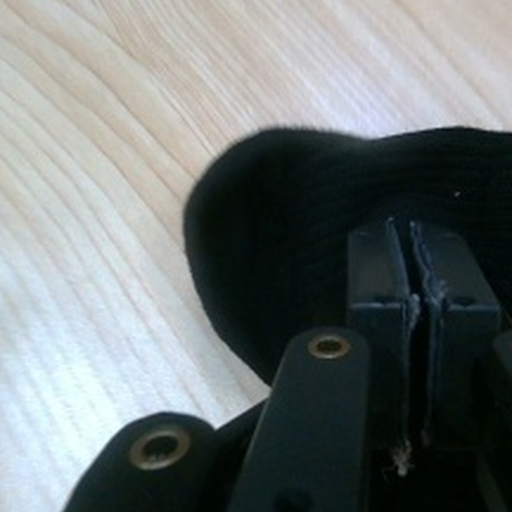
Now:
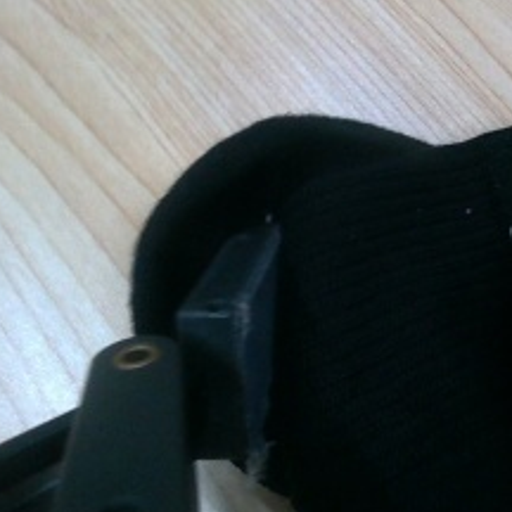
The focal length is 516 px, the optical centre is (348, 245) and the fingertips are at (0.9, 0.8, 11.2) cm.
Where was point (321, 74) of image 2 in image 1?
[325, 91]
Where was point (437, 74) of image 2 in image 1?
[417, 90]
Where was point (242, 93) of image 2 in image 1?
[265, 106]
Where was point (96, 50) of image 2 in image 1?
[154, 75]
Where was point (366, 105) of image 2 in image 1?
[360, 115]
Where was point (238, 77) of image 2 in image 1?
[262, 94]
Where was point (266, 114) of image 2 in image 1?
[282, 122]
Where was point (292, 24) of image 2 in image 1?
[305, 54]
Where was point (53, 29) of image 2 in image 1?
[123, 60]
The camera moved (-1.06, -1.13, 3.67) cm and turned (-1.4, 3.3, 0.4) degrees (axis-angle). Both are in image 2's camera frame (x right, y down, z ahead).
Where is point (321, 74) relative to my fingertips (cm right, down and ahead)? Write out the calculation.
Match in image 1: (325, 91)
Lens distortion: small
With the camera's turn undone = (325, 91) rotated by (1.4, -3.3, -0.4) degrees = (294, 77)
Parallax in x = 294 - 321 = -27 px
Pixels from centre = 294 - 348 = -54 px
Depth = (focal length × move right - pixels from centre × move ahead) / parallax = (516 × (-1.06) - (-54) × 3.67) / (-27) = (-546.96 - (-198.18)) / (-27) = -348.78 / (-27) = 12.9 cm
Right of the camera = (x - centre x) × depth / focal length = (321 - 348) × 12.9 / 516 = -0.7 cm
Down from the camera = (y - centre y) × depth / focal length = (74 - 245) × 12.9 / 516 = -4.3 cm
Offset = (right, down, depth) - fingertips = (-0.7, -4.3, 12.9) - (0.9, 0.8, 11.2) = (-1.6, -5.1, 1.7) cm
If I closed now, would that point be between the fingertips? no
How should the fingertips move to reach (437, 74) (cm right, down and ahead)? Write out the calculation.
Match in image 1: (417, 90)
Lens distortion: small
With the camera's turn undone = (417, 90) rotated by (1.4, -3.3, -0.4) degrees = (386, 77)
Parallax in x = 386 - 437 = -51 px
Pixels from centre = 386 - 348 = 38 px
Depth = (focal length × move right - pixels from centre × move ahead) / parallax = (516 × (-1.06) - 38 × 3.67) / (-51) = (-546.96 - 139.46) / (-51) = -686.42 / (-51) = 13.5 cm
Right of the camera = (x - centre x) × depth / focal length = (437 - 348) × 13.5 / 516 = 2.3 cm
Down from the camera = (y - centre y) × depth / focal length = (74 - 245) × 13.5 / 516 = -4.5 cm
Offset = (right, down, depth) - fingertips = (2.3, -4.5, 13.5) - (0.9, 0.8, 11.2) = (1.4, -5.3, 2.3) cm
If I closed now, would that point be between the fingertips? no
